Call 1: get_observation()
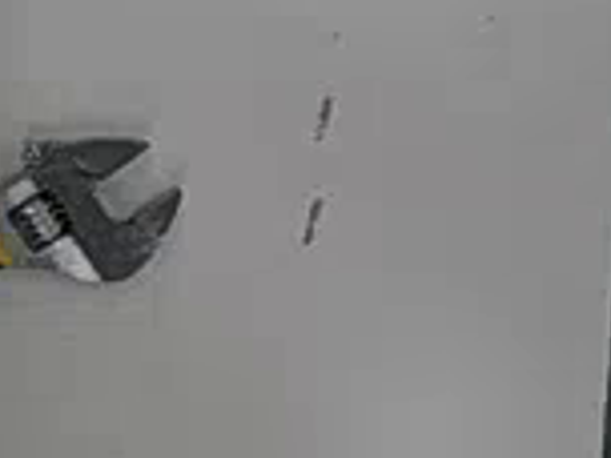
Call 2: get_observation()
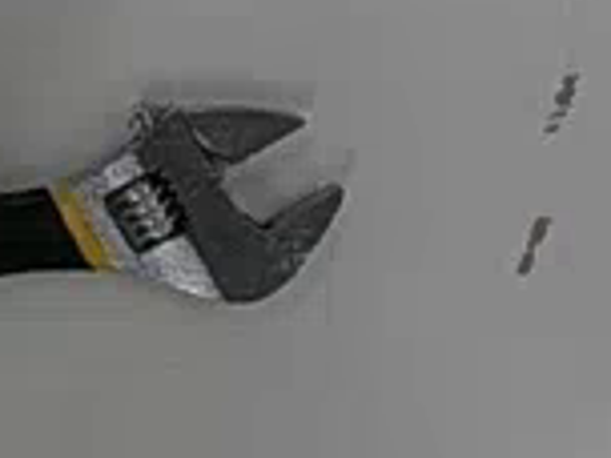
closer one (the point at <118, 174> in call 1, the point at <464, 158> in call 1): point at <118, 174> in call 1
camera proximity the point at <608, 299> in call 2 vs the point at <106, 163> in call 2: point at <106, 163> in call 2
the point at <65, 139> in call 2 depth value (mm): 204
